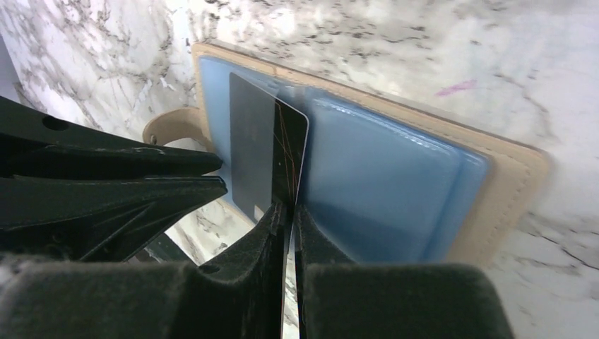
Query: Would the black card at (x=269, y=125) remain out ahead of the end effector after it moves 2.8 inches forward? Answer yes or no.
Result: No.
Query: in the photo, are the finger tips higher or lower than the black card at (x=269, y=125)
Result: Lower.
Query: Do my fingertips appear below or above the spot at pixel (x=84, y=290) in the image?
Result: Above.
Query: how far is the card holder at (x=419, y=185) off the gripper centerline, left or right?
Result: Right: 1.8 inches.
